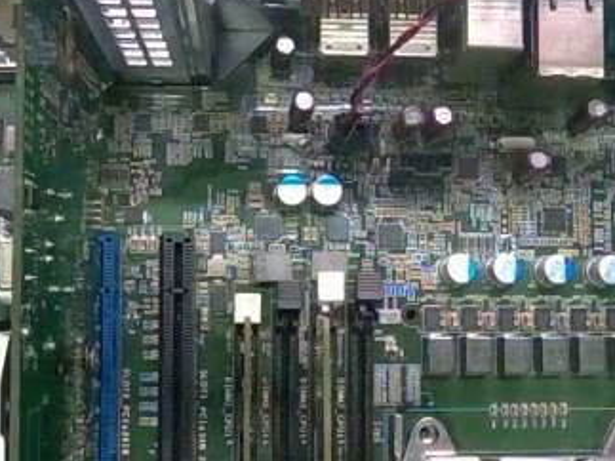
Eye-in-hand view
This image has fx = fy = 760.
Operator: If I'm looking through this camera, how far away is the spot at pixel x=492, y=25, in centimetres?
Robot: 18.9 cm.
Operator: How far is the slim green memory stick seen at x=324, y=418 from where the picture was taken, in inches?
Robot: 7.9 in.
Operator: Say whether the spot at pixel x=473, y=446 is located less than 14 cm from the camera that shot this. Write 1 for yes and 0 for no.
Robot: 0
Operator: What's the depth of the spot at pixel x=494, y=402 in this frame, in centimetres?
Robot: 20.6 cm.
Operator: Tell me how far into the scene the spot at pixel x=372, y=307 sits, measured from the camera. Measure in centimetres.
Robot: 19.3 cm.
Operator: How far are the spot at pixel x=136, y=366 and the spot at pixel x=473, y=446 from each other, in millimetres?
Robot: 94 mm.
